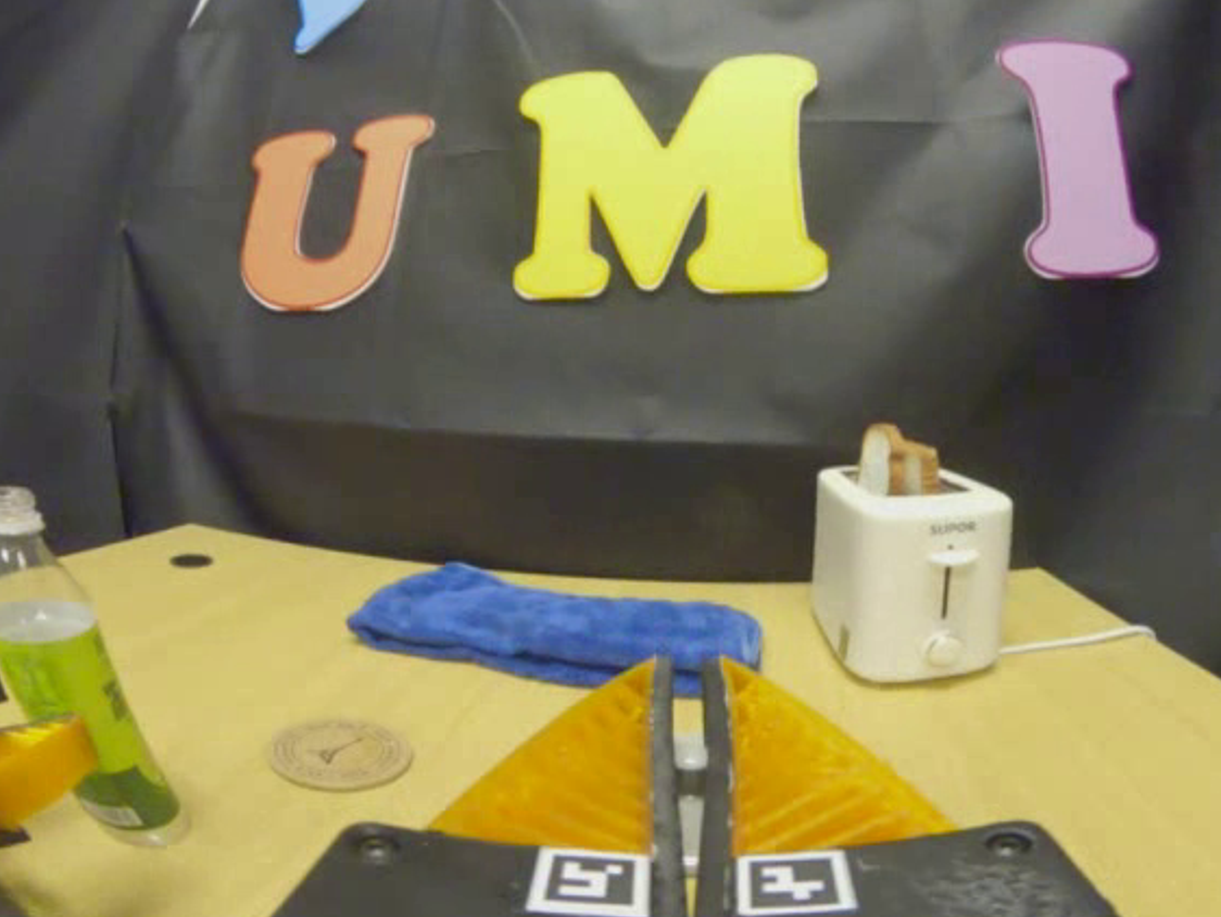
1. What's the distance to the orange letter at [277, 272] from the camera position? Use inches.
Seen from the camera, the orange letter at [277, 272] lies at a depth of 33.4 inches.
